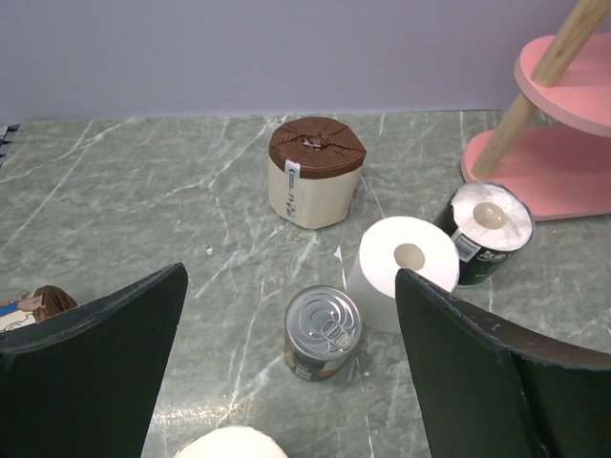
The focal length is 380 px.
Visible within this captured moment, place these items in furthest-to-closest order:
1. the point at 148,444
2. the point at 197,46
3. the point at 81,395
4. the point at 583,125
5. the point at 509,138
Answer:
the point at 197,46, the point at 509,138, the point at 583,125, the point at 148,444, the point at 81,395

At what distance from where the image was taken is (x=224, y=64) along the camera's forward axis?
0.58 m

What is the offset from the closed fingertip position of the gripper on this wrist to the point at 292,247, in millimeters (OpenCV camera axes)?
(-10, 5, 373)

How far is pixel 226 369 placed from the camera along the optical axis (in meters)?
0.43

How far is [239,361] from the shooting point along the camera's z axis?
1.433ft

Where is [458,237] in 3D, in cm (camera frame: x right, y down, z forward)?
(17.9, 0.7, 43.1)

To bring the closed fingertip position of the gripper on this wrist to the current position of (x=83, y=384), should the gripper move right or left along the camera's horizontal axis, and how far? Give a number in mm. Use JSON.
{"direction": "left", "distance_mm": 43}

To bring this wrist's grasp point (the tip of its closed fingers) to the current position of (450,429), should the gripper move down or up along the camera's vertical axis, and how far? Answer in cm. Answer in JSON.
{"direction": "down", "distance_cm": 3.2}

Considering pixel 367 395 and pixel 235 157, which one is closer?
pixel 367 395

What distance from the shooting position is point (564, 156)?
61.1 cm

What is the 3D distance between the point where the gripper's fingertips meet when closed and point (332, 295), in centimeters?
23.0

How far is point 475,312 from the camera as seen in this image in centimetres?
9.6

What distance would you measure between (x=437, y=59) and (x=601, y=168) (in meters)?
0.32

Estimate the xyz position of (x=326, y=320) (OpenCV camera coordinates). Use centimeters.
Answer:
(2.1, 8.5, 36.0)

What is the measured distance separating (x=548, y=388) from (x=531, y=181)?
0.62 m

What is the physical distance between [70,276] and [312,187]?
33.5 centimetres

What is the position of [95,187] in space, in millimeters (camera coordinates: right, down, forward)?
(-313, -66, 557)

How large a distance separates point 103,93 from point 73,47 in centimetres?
8.2

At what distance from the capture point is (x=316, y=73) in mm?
611

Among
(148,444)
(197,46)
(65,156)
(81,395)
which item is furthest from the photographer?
(65,156)

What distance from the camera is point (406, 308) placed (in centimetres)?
13.2

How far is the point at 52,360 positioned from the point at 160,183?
1.749 feet

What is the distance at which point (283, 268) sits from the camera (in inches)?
19.83

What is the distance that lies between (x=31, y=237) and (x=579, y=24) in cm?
70.2

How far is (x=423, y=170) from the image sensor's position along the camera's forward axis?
613mm

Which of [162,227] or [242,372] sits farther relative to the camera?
[162,227]
